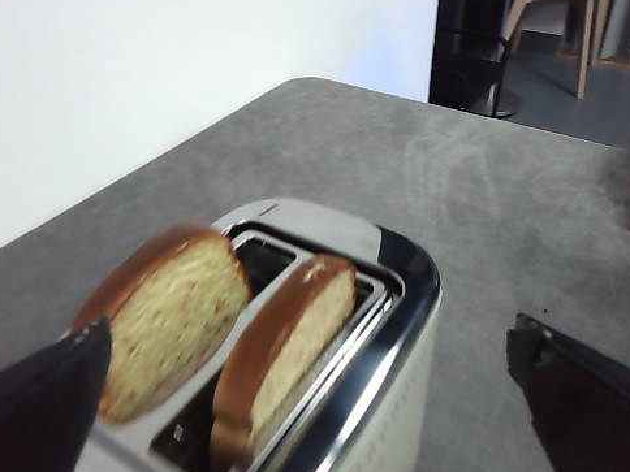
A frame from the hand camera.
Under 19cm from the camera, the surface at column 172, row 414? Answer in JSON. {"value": false}
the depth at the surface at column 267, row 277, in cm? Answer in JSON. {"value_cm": 35.2}
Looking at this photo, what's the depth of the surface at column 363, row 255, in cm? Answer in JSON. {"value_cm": 35.8}
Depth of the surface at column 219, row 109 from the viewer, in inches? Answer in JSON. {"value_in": 36.4}
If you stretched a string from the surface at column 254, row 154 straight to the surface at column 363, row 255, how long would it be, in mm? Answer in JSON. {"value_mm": 517}
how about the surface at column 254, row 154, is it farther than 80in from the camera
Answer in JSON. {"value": false}
